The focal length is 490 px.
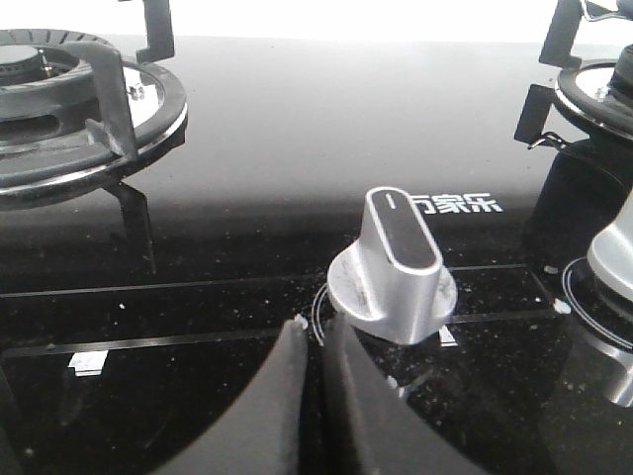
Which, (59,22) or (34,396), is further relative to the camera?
(59,22)

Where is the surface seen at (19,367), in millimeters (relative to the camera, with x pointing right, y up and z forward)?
(-95, -48, 156)

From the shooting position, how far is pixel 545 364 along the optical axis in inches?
6.40

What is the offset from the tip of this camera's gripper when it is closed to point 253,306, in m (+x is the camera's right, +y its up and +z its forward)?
(-0.023, 0.000, 0.067)

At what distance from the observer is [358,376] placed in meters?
0.087

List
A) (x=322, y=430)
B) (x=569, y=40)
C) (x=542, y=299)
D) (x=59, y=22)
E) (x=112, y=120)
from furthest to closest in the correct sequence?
(x=59, y=22) → (x=569, y=40) → (x=112, y=120) → (x=542, y=299) → (x=322, y=430)

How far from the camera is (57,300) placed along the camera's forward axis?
0.184 meters

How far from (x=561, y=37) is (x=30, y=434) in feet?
1.393

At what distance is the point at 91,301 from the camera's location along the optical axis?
0.185 m

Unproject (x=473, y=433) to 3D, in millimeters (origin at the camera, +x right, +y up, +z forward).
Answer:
(44, -61, 140)

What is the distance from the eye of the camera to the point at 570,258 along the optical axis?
8.28 inches

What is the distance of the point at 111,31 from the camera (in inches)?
19.06

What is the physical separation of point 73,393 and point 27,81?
0.219m

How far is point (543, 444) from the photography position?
5.45 inches

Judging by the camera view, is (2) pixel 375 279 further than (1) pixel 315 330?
No

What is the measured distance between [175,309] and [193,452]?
0.124m

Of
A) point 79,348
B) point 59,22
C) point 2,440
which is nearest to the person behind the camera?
point 2,440

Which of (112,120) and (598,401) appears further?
(112,120)

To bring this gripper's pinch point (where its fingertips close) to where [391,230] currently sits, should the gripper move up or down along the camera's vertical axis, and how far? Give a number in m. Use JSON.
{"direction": "up", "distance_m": 0.029}

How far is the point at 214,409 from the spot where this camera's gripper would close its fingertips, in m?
0.047

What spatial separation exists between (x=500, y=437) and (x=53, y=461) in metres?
0.121

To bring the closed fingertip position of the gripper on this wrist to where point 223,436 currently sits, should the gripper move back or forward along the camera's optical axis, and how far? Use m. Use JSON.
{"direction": "back", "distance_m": 0.048}

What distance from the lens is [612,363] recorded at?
0.164m

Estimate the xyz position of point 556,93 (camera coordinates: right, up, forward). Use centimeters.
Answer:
(18.6, 9.7, 38.3)

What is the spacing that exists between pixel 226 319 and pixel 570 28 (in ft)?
1.174

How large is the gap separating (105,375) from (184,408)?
0.099ft

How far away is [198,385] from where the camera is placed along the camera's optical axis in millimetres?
152
